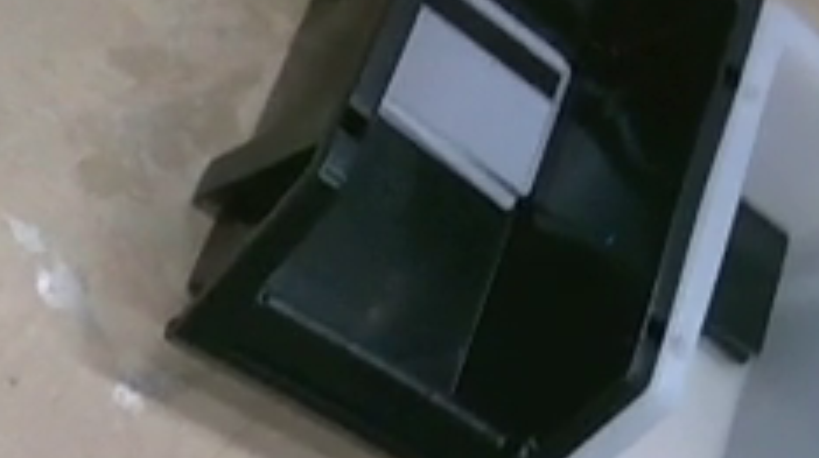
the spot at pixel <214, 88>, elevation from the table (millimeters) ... 0
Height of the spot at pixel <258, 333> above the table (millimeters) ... 40
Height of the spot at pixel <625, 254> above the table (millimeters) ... 62
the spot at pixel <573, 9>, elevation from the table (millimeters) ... 29
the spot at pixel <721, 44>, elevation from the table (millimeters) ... 75
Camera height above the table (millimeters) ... 359
